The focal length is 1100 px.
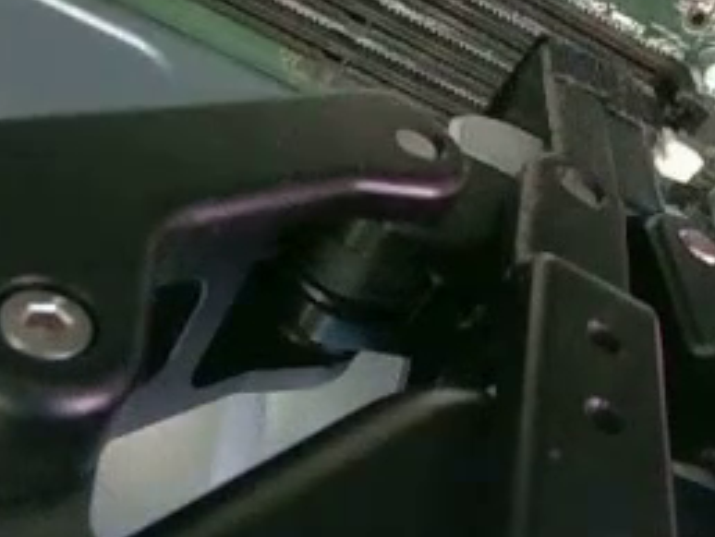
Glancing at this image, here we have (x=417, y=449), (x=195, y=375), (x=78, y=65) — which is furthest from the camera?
(x=78, y=65)

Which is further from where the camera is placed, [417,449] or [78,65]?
[78,65]

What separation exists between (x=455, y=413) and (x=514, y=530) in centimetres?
1.9

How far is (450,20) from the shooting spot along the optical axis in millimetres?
221

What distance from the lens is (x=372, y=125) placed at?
0.112 metres

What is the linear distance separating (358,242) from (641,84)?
0.448 ft

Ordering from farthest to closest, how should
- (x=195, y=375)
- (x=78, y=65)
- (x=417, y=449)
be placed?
(x=78, y=65) > (x=195, y=375) > (x=417, y=449)

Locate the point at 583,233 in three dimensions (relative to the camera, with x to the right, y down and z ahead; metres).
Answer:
(0.024, -0.004, 0.114)

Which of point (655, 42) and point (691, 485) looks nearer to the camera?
point (691, 485)

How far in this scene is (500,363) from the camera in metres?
0.094

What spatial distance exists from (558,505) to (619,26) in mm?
167

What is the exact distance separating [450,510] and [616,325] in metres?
0.025

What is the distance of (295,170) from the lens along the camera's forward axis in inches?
3.95

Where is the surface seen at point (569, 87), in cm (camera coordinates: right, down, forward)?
(2.9, -2.5, 14.6)

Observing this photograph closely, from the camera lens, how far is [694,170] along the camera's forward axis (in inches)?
8.77

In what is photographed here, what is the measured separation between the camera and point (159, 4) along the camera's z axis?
0.222m

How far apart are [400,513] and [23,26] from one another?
0.515ft

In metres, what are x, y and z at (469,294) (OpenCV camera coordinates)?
(0.012, 0.003, 0.114)

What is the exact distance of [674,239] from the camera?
0.123 m

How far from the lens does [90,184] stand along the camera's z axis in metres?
0.087

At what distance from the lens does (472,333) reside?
10.7cm

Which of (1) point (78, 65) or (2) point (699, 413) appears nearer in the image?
(2) point (699, 413)
